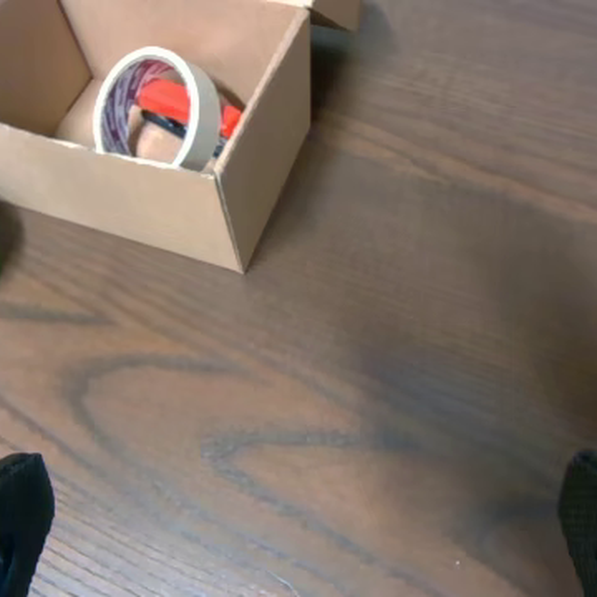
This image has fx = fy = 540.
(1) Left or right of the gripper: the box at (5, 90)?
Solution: left
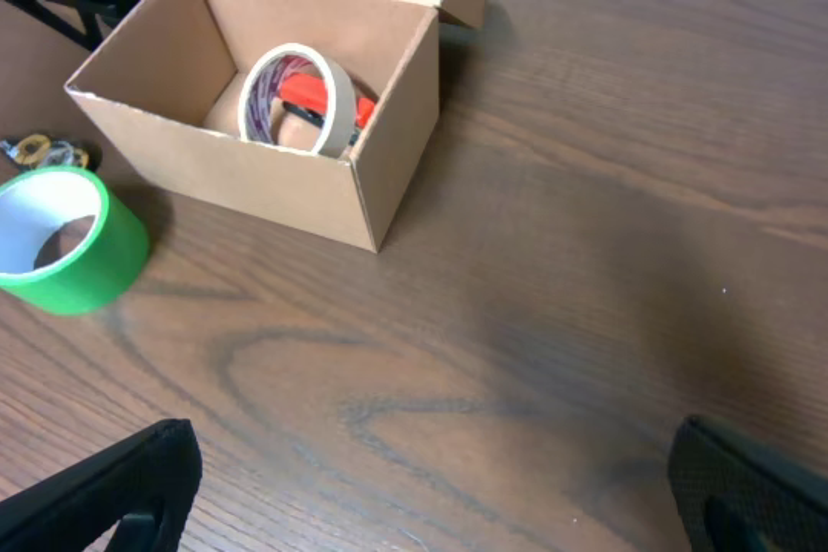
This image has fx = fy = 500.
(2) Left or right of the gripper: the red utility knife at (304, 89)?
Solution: left
